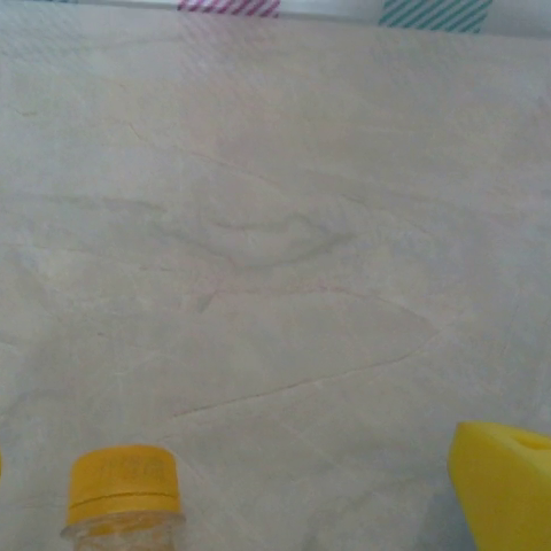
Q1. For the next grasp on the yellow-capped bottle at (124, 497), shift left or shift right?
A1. left

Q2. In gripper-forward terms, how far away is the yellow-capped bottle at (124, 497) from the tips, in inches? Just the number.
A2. 0.4

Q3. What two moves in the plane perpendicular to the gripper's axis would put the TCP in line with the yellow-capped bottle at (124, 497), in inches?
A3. left: 1.0 and down: 1.1

